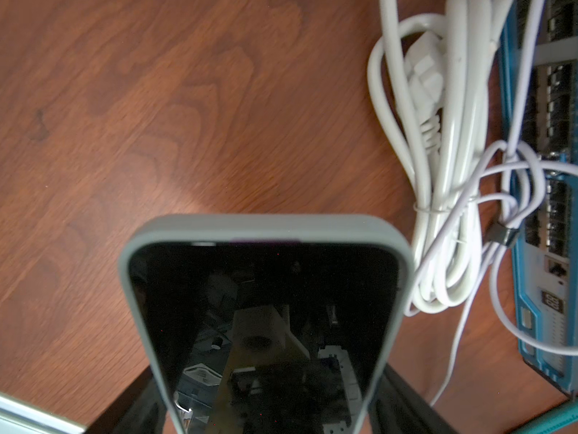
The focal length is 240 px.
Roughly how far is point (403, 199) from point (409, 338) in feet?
0.44

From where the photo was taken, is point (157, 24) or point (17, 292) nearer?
point (157, 24)

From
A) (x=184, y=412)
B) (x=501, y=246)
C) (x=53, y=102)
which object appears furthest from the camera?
(x=501, y=246)

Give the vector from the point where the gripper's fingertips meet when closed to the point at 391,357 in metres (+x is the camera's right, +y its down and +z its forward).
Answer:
(0.105, 0.074, 0.145)

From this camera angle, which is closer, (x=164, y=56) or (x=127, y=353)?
(x=164, y=56)

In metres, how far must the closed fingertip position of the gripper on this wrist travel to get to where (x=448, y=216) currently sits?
0.12

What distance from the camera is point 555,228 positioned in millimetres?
178

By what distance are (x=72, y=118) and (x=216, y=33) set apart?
83 mm

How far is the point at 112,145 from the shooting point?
0.405 feet

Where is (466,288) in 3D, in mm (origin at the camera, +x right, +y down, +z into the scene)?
(126, 48, 184)

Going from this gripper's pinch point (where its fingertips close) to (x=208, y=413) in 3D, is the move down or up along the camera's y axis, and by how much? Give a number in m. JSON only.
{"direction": "down", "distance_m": 0.017}

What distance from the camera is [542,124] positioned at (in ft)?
0.51

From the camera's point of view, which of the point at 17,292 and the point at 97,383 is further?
the point at 97,383

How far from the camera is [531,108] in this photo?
0.16 meters

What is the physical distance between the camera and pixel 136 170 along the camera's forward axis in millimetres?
130

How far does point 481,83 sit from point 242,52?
0.11m

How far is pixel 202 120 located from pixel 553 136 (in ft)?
0.66

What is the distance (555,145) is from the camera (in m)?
0.15

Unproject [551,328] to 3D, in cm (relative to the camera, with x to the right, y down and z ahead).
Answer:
(21.8, 8.8, 21.9)

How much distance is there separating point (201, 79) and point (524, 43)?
16.2 cm

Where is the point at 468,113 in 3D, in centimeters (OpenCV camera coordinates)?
(8.5, -4.6, 12.4)

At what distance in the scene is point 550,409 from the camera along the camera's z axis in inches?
13.93

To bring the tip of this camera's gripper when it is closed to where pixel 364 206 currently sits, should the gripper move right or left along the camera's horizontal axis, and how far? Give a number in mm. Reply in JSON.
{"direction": "right", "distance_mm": 59}

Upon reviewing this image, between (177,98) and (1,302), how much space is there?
0.16 m

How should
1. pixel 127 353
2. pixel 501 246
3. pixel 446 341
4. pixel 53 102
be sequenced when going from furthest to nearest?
pixel 446 341, pixel 501 246, pixel 127 353, pixel 53 102

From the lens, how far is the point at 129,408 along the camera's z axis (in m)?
0.06

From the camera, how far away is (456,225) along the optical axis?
6.54 inches
